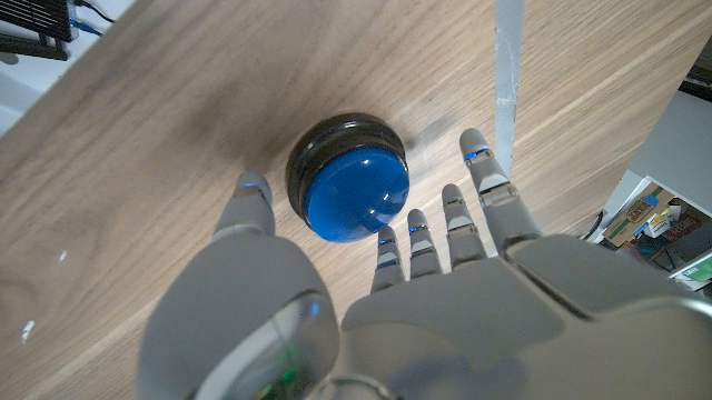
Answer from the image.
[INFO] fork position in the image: no fork in this image
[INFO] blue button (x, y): (350, 189)
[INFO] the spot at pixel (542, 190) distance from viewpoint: 33 centimetres
